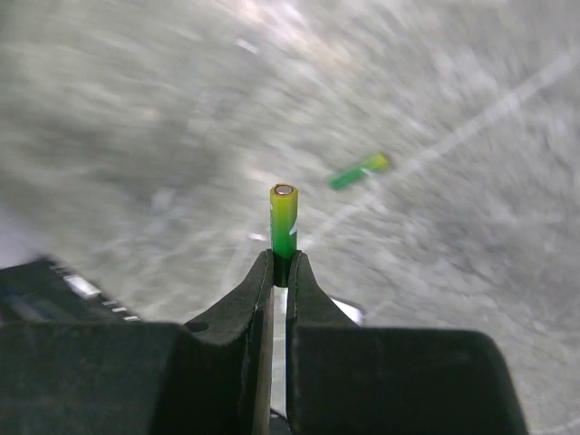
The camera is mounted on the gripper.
Q: I need the depth offset of point (x=60, y=134) relative to point (x=479, y=318), please.
A: about 43 mm
Q: How far off is point (x=98, y=185) from whoever took this picture?
A: about 309 mm
Q: What's the camera depth reading for point (x=285, y=37)?
A: about 249 mm
Q: What's the range from the camera to point (x=379, y=86)?
A: about 243 mm
Q: depth of point (x=395, y=94)
A: about 242 mm
Q: Could you estimate how far point (x=278, y=85) is from the camera?
A: about 257 mm
